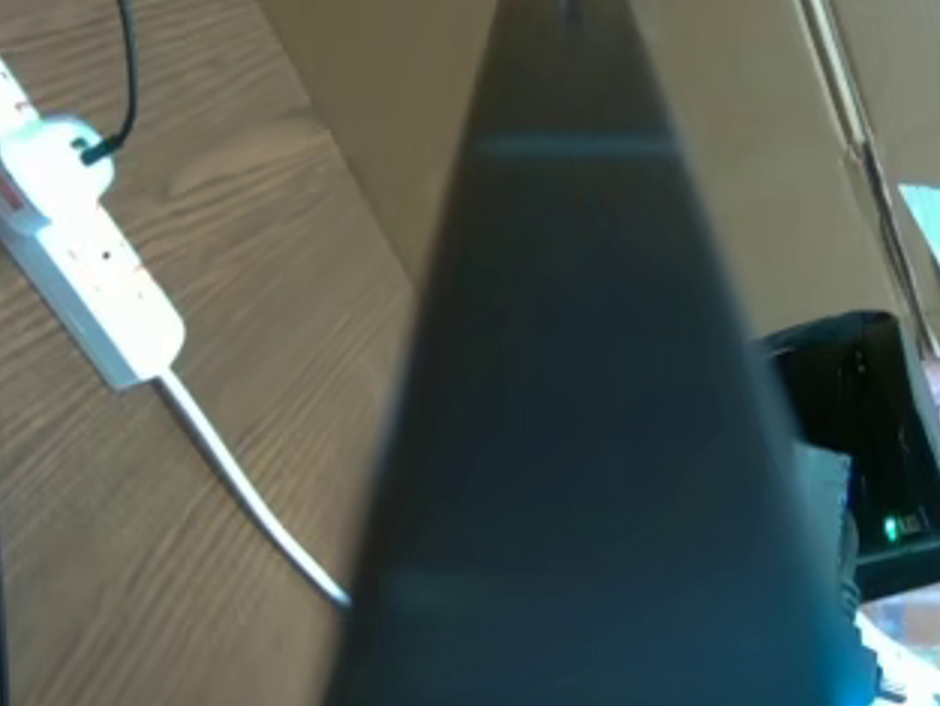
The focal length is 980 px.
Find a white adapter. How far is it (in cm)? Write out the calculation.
Pixel: (7, 151)
Edge pixels: (2, 238), (105, 160)
Size in the image = sqrt((105 - 2)^2 + (238 - 160)^2) = 129 px
Real size: about 6.9 cm
Distance = focal length * real size / size in the image = 980 * 6.9 / 129 = 52.4 cm
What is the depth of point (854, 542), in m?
0.232
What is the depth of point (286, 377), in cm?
73.4
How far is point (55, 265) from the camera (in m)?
0.538
